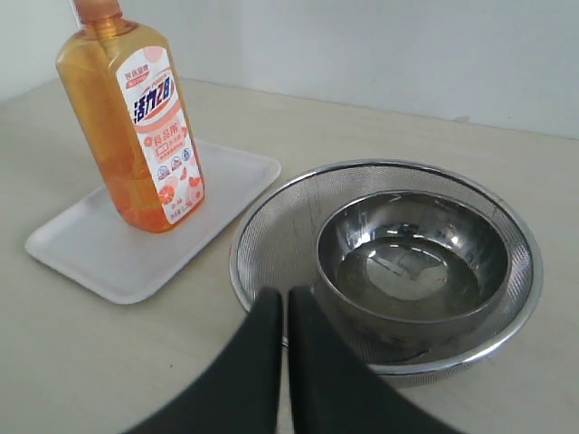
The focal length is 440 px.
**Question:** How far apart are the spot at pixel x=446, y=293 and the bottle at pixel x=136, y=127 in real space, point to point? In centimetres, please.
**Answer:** 29.6

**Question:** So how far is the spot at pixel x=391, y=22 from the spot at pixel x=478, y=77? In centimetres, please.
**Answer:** 13.0

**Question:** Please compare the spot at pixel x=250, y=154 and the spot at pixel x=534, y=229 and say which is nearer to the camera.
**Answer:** spot at pixel x=534, y=229

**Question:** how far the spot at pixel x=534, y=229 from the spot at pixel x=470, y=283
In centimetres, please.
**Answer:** 14.2

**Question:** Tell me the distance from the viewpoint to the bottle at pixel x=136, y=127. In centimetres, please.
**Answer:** 40.4

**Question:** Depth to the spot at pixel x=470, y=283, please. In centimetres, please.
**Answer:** 32.6

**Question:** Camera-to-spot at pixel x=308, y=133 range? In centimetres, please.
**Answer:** 63.6

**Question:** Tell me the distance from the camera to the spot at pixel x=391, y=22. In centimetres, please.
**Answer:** 57.8

